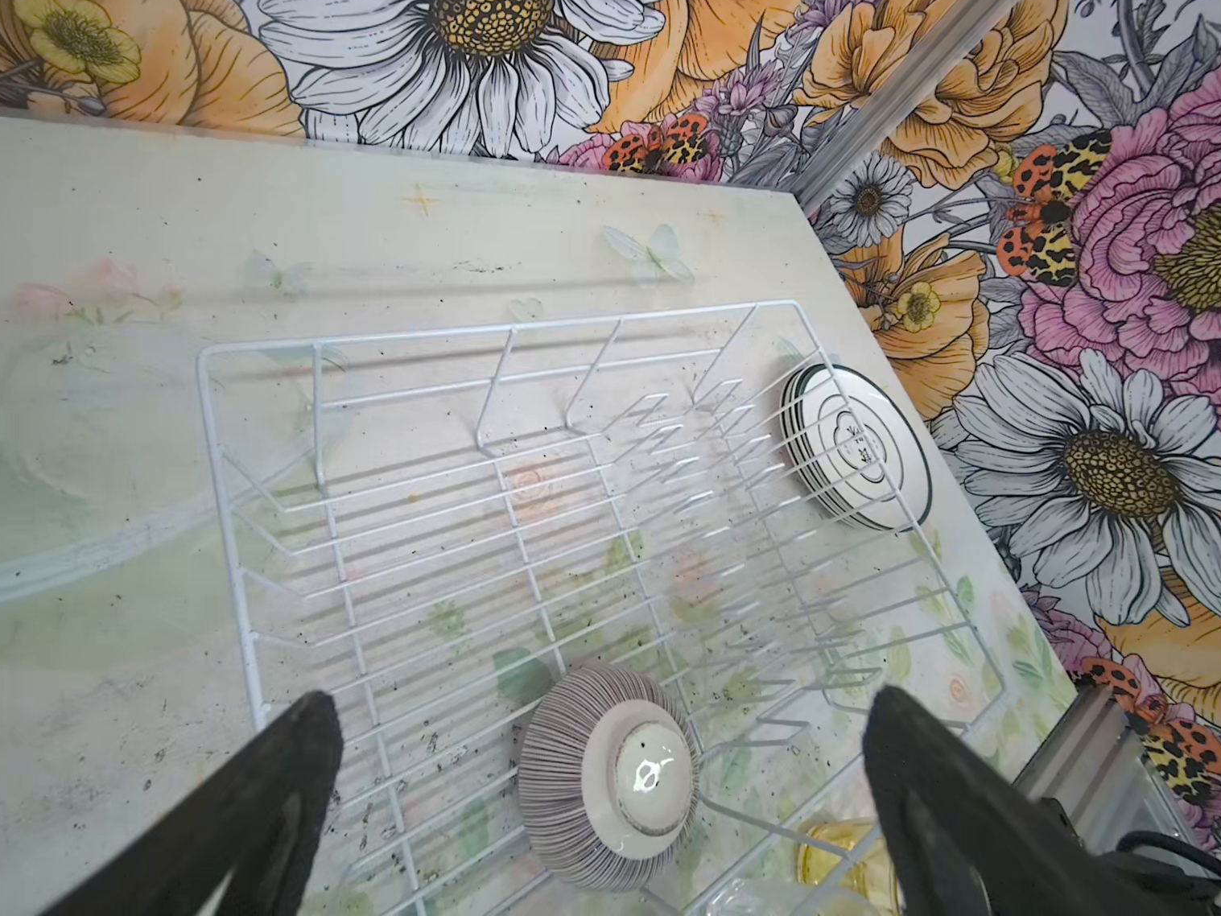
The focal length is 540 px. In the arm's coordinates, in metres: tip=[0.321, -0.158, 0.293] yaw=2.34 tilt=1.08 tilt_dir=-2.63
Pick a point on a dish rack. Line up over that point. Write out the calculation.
Dish rack: at (542, 505)
Where the gripper would land: (392, 763)
Offset right in the image ≈ 0.080 m
Offset up in the image ≈ 0.160 m
Image right, in the arm's axes = (cos(yaw), sin(yaw)) = (cos(2.34), sin(2.34)) = (-0.696, 0.718)
Image up, in the arm's axes = (-sin(yaw), cos(yaw)) = (-0.718, -0.696)
Move = offset right · image right + offset up · image up = 0.080 · (-0.696, 0.718) + 0.160 · (-0.718, -0.696) = (-0.171, -0.054) m
New position = tip + move = (0.321, -0.158) + (-0.171, -0.054) = (0.150, -0.212) m
Distance to move = √((-0.171)² + (-0.054)²) = 0.179 m
Lined up to begin with (within 0.02 m)? 0.179 ≥ 0.02, so no
